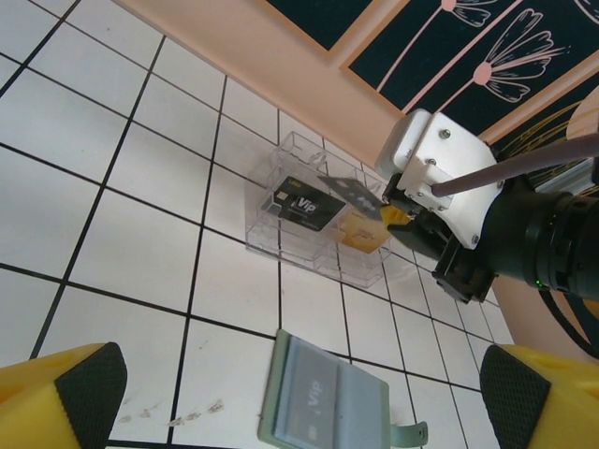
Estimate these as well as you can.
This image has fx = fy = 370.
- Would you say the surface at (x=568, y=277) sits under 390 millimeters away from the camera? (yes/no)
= Yes.
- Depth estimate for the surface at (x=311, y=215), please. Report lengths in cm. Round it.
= 44
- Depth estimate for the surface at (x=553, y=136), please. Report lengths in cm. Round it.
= 74
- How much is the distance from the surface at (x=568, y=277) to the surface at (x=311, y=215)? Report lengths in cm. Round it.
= 28
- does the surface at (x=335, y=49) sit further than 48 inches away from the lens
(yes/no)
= No.
